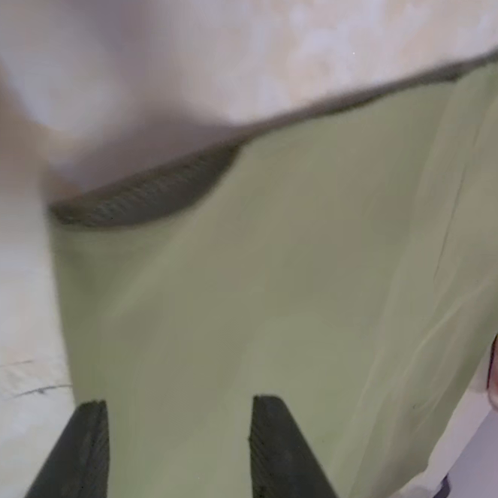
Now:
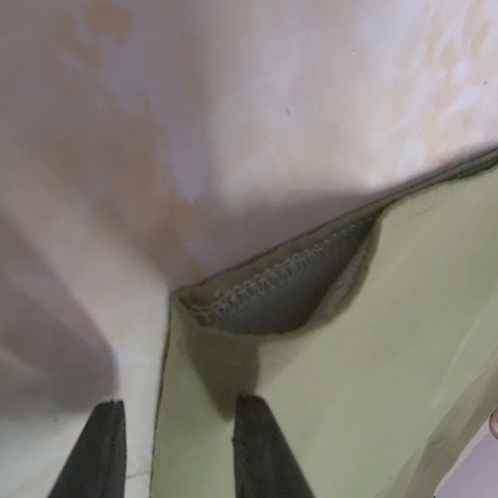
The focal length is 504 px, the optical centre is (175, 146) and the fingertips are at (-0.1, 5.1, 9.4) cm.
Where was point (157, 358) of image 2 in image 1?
[48, 268]
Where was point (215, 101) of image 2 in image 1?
[44, 37]
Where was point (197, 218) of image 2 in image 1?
[55, 139]
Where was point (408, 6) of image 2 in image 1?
out of view
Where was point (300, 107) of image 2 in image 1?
[133, 45]
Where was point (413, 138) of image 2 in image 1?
[266, 78]
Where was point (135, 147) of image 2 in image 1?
out of view
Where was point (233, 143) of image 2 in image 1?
[73, 75]
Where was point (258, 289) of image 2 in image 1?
[128, 204]
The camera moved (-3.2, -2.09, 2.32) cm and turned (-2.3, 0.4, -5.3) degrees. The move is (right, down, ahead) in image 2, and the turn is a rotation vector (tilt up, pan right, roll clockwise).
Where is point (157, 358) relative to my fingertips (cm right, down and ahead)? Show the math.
In image 1: (48, 268)
Lens distortion: small
Corrected for the turn = (48, 268) rotated by (2.3, -0.4, 5.3) degrees = (36, 235)
Parallax in y = 235 - 358 = -123 px
Pixels from centre = 235 - 146 = 89 px
Depth = (focal length · move down - pixels from centre · move ahead) / parallax = (504 · (-2.09) - 89 · 2.32) / (-123) = (-1053.36 - 206.48) / (-123) = -1259.84 / (-123) = 10.2 cm
Right of the camera ≈ -0.4 cm
Down from the camera ≈ 4.0 cm
Offset = (right, down, depth) - fingertips = (-0.4, 4.0, 10.2) - (-0.1, 5.1, 9.4) = (-0.3, -1.1, 0.8) cm
Between the fingers? maybe
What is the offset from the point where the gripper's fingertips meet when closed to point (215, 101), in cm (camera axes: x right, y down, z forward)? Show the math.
In image 1: (44, 37)
Lens distortion: small
Corrected for the turn = (44, 37) rotated by (2.3, -0.4, 5.3) degrees = (51, 3)
Parallax in x = 51 - 215 = -164 px
Pixels from centre = 51 - 175 = -124 px
Depth = (focal length · move right - pixels from centre · move ahead) / parallax = (504 · (-3.2) - (-124) · 2.32) / (-164) = (-1612.8 - (-287.68)) / (-164) = -1325.12 / (-164) = 8.1 cm
Right of the camera = (x - centre x) · depth / focal length = (215 - 175) · 8.1 / 504 = 0.6 cm
Down from the camera = (y - centre y) · depth / focal length = (101 - 146) · 8.1 / 504 = -0.7 cm
Offset = (right, down, depth) - fingertips = (0.6, -0.7, 8.1) - (-0.1, 5.1, 9.4) = (0.7, -5.8, -1.3) cm
Between the fingers? no
